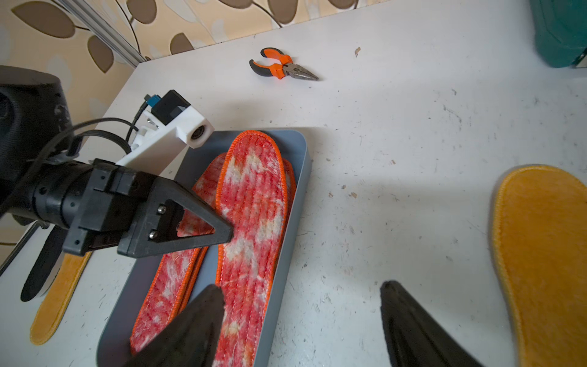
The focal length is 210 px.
> Which way across the photo must the yellow insole at column 541, row 200 be dragged so that it reaches the red-speckled insole at column 251, row 194? Choose right or left.
1) left
2) right
1) left
> If the gripper moves 7.2 centimetres straight forward, do its fingertips undershoot the position level with the red-speckled insole at column 251, row 194?
1) Yes
2) No
1) Yes
